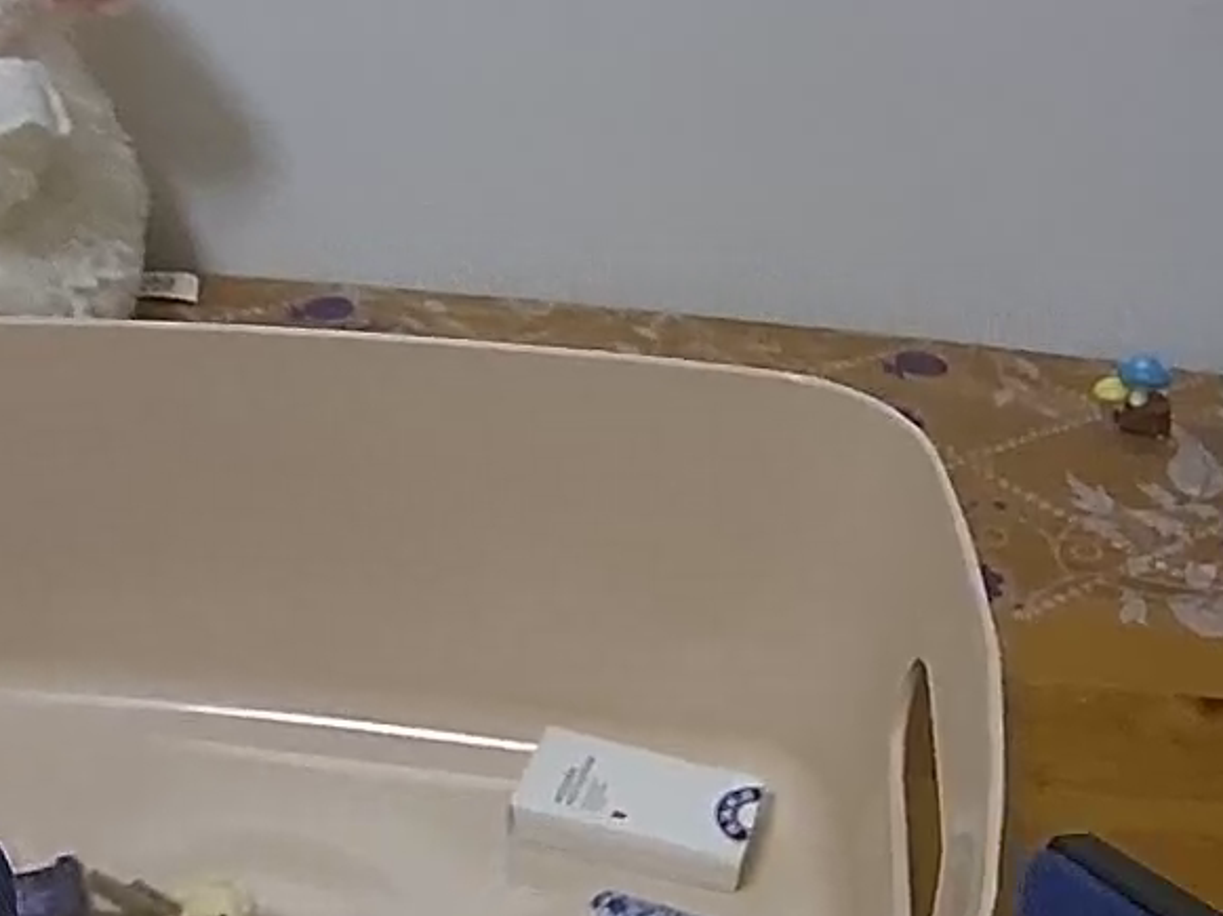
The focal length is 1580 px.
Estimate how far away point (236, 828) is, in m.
0.385
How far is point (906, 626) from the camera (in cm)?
32.7
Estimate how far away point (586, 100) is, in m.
0.617
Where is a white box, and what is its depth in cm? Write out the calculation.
Position in the image: (590, 797)
Edge pixels: (511, 797), (760, 822)
Size in pixels = √((760 - 511)² + (822 - 797)²) = 250 px
Physical size ≈ 6.1 cm
Depth = focal length · physical size / size in pixels = 1580 · 6.1 / 250 = 38.6 cm
